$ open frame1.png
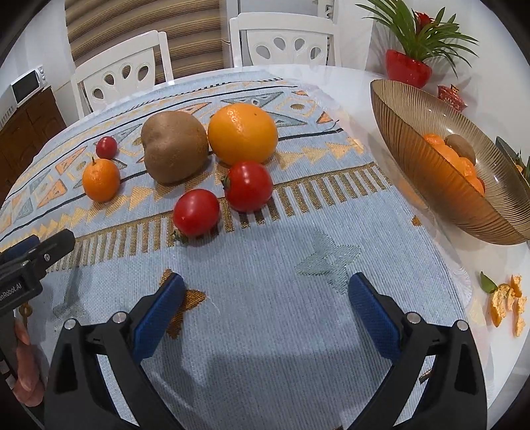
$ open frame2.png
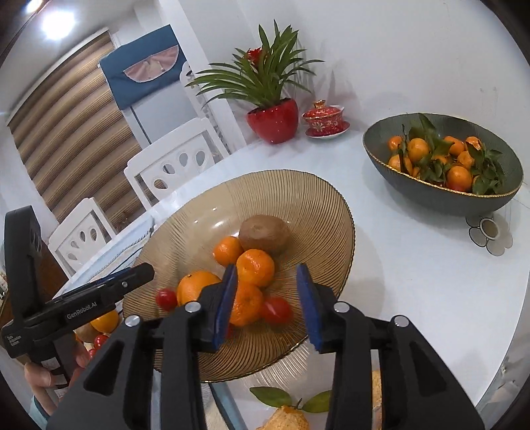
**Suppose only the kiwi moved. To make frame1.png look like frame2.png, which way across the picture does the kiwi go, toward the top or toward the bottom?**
toward the bottom

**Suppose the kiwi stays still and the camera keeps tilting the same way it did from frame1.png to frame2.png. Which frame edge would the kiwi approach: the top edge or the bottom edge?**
the bottom edge

